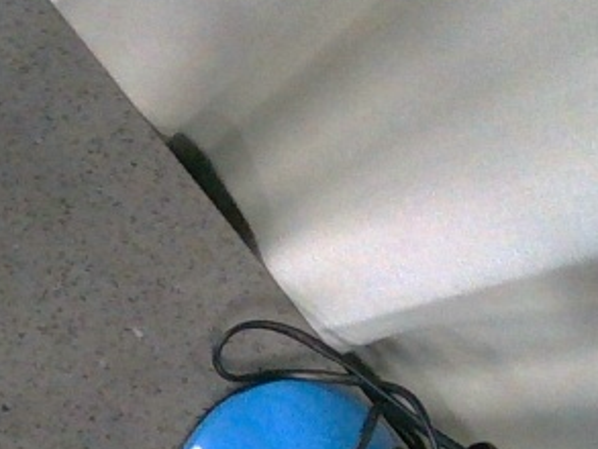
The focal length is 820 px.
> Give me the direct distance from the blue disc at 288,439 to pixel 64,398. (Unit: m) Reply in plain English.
The vector from the blue disc at 288,439 to pixel 64,398 has a length of 0.104 m.
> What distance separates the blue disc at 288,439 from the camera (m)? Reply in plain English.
Measured from the camera, the blue disc at 288,439 is 0.367 m away.
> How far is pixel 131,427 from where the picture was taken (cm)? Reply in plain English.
Pixel 131,427 lies at roughly 35.2 cm from the camera.
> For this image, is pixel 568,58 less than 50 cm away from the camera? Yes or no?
yes
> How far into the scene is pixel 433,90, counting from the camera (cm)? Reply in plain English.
The range from the camera to pixel 433,90 is 32.2 cm.
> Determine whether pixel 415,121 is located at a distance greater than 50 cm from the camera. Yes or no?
no
